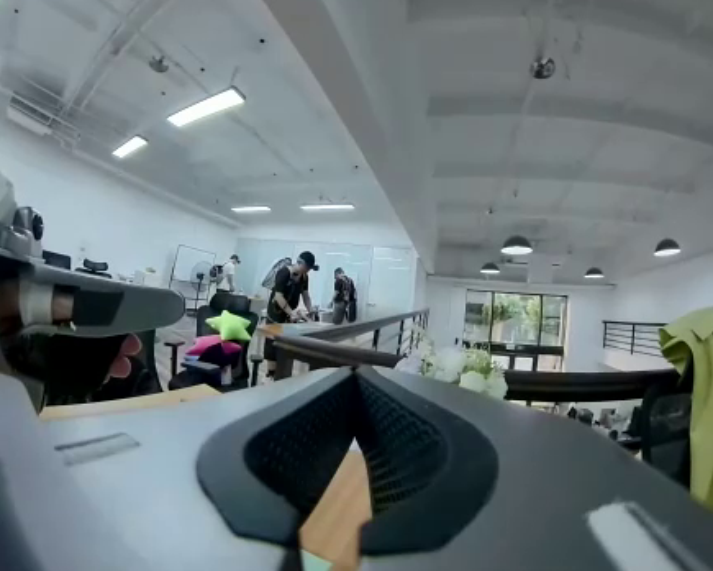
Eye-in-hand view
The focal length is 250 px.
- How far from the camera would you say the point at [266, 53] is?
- around 196.5 cm
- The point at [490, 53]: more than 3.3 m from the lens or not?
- no
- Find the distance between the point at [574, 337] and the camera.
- around 534.8 cm
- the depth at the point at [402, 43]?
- around 168.9 cm
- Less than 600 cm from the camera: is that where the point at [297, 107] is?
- yes
